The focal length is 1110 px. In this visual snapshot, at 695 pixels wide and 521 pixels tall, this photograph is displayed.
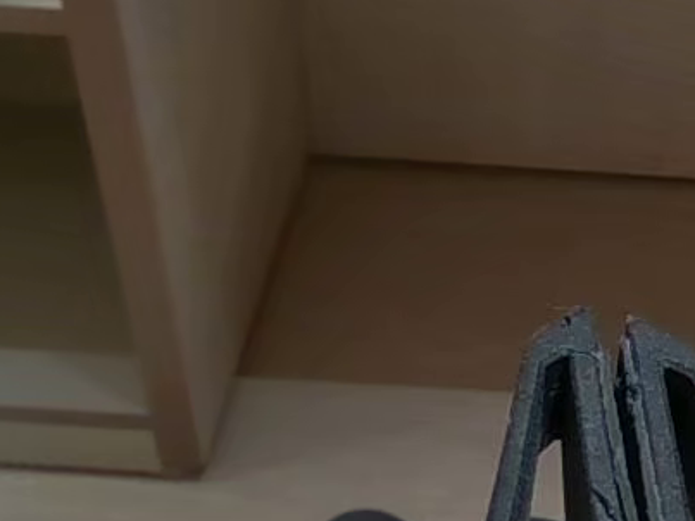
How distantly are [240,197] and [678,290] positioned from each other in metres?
0.467

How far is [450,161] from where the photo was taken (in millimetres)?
1371

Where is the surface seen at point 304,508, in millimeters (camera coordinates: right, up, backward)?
(-36, -213, -961)

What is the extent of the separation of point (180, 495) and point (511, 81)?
615 mm

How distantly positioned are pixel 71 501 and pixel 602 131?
0.725 meters

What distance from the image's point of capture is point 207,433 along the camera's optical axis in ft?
3.245

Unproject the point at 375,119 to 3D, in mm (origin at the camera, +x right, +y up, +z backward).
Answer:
(37, 165, -1358)

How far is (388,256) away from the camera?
1.232 metres

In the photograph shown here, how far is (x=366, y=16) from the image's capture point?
1.284 metres

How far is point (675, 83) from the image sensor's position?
1.260 metres

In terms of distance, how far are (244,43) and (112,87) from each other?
301mm

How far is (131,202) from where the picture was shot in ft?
2.718

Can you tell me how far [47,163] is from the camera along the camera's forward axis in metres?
1.266

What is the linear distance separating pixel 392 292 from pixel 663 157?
38.8 cm

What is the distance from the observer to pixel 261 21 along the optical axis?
1116 mm

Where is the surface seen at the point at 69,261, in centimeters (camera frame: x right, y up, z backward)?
(-26.1, -0.4, -112.8)

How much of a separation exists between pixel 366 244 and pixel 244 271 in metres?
0.196

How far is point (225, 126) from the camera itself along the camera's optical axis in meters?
1.005
